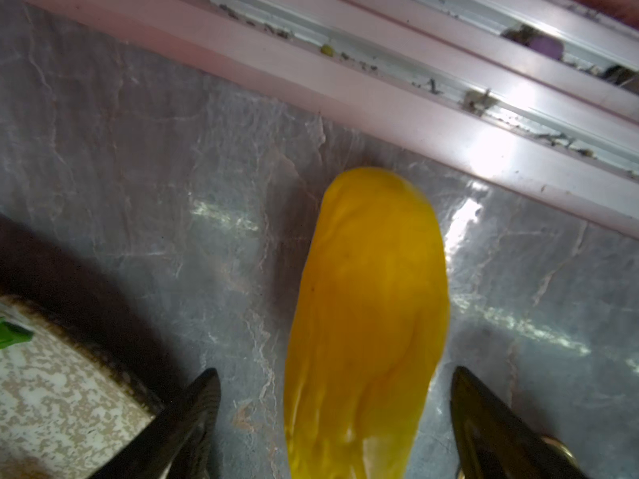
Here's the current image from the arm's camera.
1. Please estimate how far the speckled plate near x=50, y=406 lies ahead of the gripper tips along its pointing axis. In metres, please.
0.017 metres
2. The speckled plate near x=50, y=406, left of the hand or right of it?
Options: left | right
left
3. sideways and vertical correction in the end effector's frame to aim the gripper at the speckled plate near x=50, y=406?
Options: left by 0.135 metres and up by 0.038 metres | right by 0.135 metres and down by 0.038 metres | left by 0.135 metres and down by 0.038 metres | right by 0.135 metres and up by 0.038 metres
left by 0.135 metres and down by 0.038 metres
